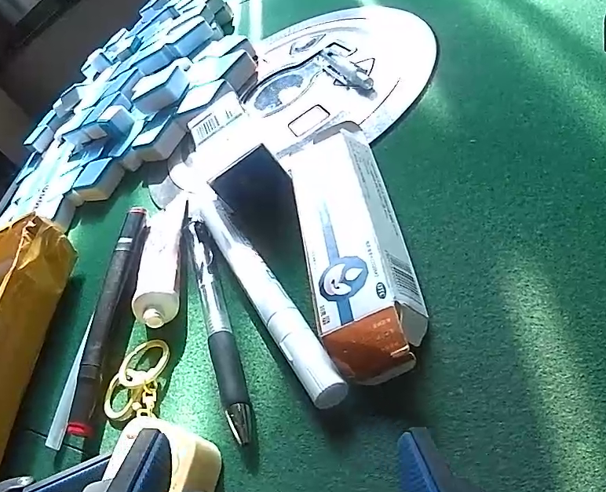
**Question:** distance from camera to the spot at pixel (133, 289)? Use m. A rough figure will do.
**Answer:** Depth: 0.27 meters.

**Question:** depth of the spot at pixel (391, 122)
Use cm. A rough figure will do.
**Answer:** The spot at pixel (391, 122) sits about 25 centimeters away.

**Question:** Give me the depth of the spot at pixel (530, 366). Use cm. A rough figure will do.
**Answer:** Estimated at 14 centimeters.

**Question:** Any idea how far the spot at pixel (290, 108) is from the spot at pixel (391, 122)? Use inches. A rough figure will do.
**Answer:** That's roughly 3 inches.

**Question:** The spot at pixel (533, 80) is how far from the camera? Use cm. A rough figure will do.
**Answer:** Close to 22 centimeters.

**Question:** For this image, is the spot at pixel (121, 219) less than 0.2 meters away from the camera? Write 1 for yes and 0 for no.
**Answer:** 0

